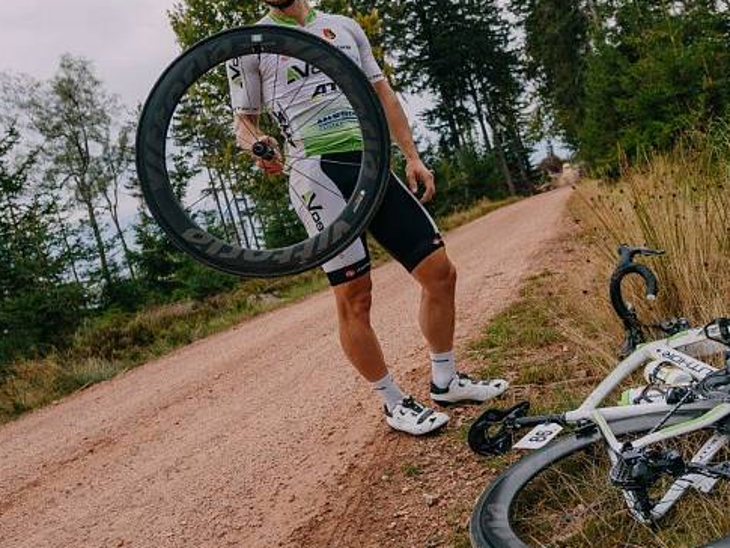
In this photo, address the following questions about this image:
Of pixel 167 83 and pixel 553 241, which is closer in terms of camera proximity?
pixel 167 83

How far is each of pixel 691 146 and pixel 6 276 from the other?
17.9 metres

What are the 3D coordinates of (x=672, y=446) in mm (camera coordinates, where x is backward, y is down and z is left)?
(-1877, 583, -1038)

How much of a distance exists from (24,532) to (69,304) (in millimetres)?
12830

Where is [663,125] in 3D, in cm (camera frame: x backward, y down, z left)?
(-976, -268, -538)

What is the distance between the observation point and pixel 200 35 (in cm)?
1441

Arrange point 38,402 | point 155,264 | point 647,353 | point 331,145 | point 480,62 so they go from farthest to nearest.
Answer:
point 480,62 > point 155,264 > point 38,402 > point 331,145 > point 647,353

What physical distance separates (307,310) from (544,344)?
520 centimetres

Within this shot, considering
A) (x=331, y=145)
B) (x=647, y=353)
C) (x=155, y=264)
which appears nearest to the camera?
(x=647, y=353)

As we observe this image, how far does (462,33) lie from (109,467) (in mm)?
33516

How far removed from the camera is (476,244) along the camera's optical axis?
10.8m

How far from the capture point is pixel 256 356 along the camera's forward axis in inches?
249

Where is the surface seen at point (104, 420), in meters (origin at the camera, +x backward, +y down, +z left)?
(-5.47, 1.24, 2.19)

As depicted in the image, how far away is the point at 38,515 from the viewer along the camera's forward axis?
11.9 feet

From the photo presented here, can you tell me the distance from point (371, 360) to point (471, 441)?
0.82 metres

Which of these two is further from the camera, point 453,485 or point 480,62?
point 480,62

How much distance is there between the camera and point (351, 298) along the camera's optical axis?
9.67ft

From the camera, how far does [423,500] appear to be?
7.77ft

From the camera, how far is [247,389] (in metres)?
5.03

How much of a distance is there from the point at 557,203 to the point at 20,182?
61.8ft

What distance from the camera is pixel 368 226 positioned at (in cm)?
265

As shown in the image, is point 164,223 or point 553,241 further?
point 553,241

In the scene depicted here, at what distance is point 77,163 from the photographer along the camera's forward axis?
26.7m
